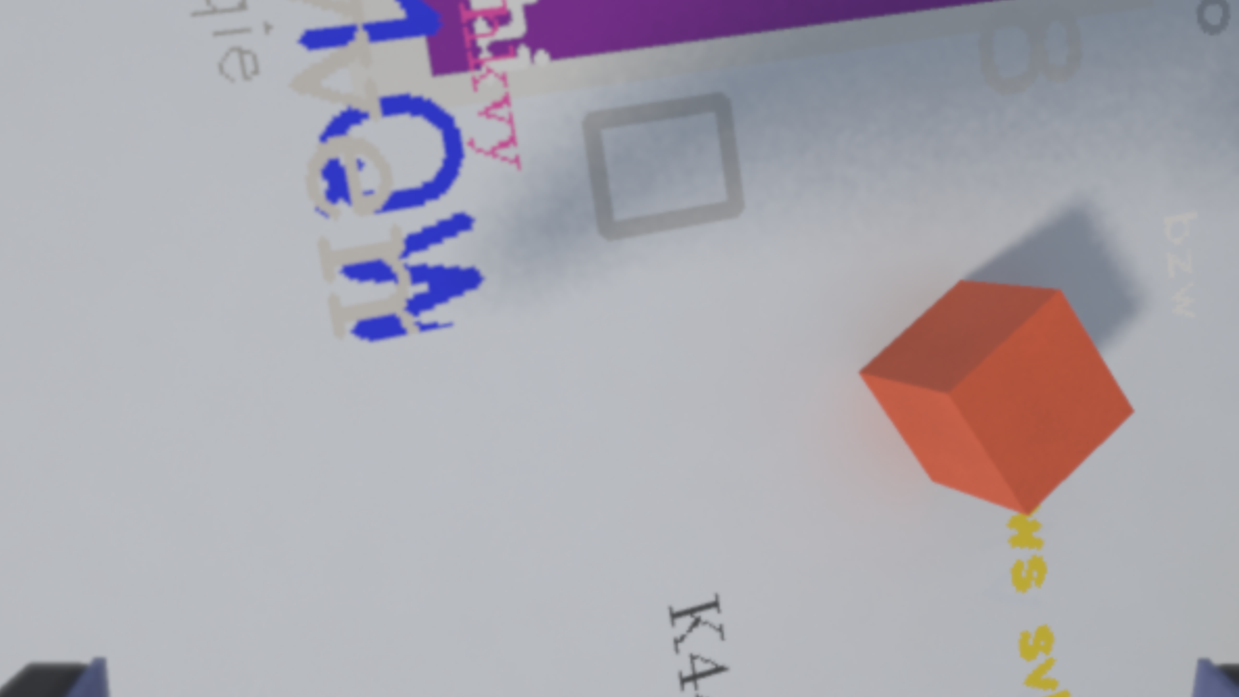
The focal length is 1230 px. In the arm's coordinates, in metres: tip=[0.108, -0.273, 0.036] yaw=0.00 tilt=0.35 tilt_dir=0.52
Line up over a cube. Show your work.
Cube: pixel (998, 391)
Going straight down, the gripper lands at: (453, 494)
Gap right in the image ≈ 0.085 m
Gap up in the image ≈ 0.018 m
Image right, in the arm's axes = (cos(yaw), sin(yaw)) = (cos(0.00), sin(0.00)) = (1.000, 0.000)
Image up, in the arm's axes = (-sin(yaw), cos(yaw)) = (0.000, 1.000)
Move = gap right × image right + gap up × image up = 0.085 × (1.000, 0.000) + 0.018 × (0.000, 1.000) = (0.085, 0.018) m
Goal = tip + move = (0.108, -0.273) + (0.085, 0.018) = (0.193, -0.255) m
Distance to move = √(0.085² + 0.018²) = 0.087 m
Lined up before moving (within 0.02 m)? 0.087 ≥ 0.02, so no
